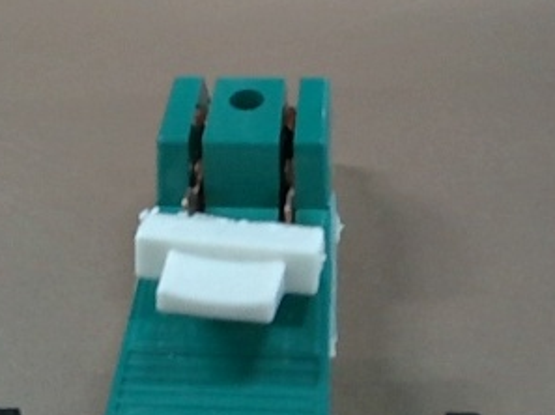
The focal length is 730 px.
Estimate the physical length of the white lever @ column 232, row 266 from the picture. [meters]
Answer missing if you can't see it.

Approximately 0.037 metres

